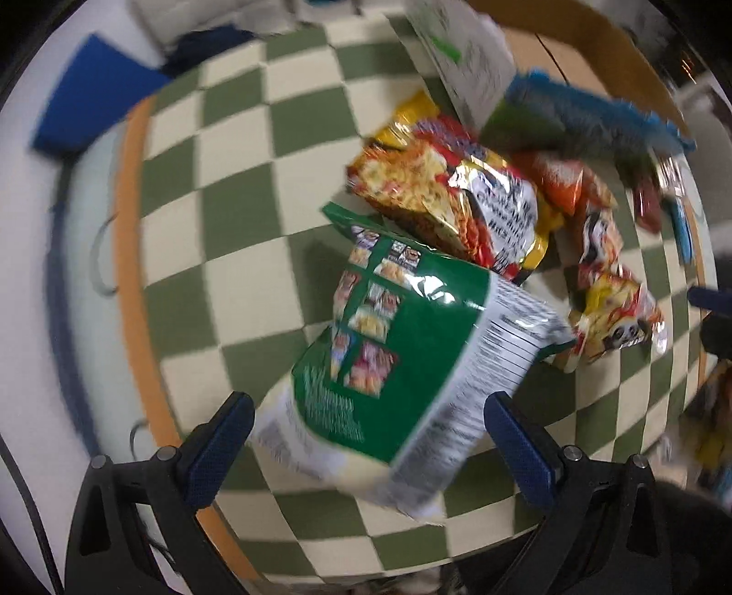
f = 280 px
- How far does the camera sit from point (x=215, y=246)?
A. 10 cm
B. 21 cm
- B.
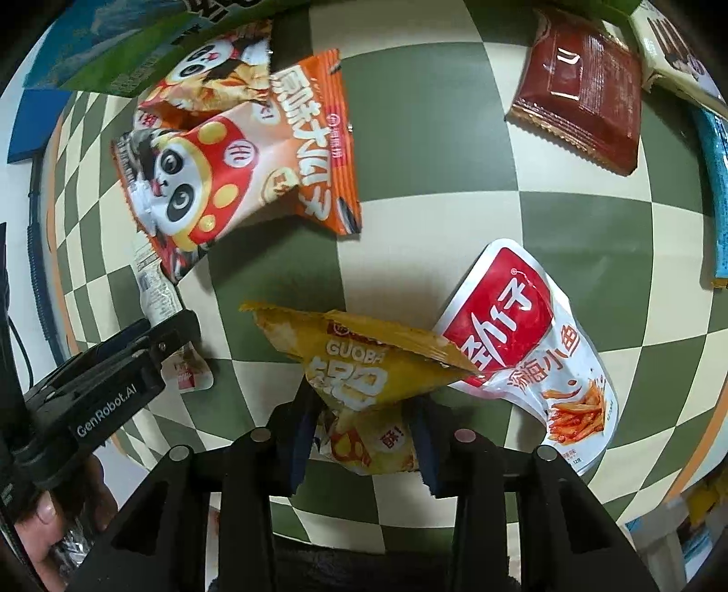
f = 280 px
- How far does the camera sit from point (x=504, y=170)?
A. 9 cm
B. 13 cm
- A.
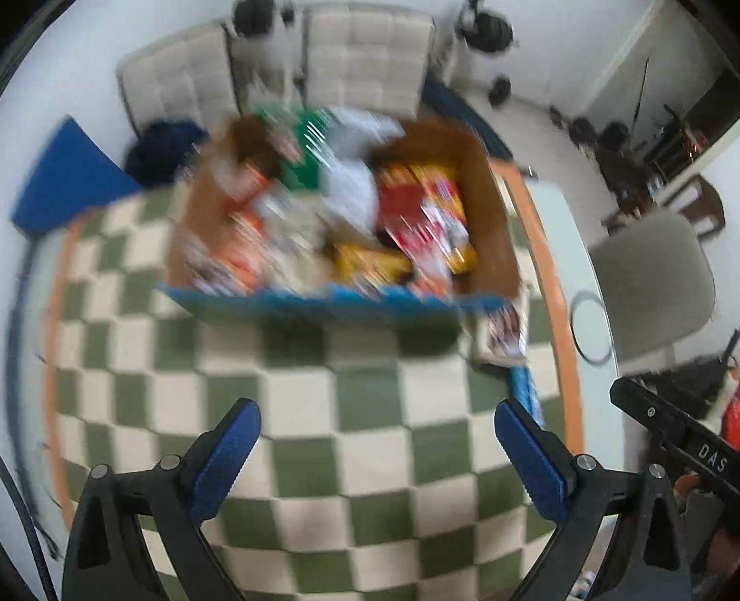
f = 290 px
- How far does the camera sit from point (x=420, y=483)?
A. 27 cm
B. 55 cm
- A.
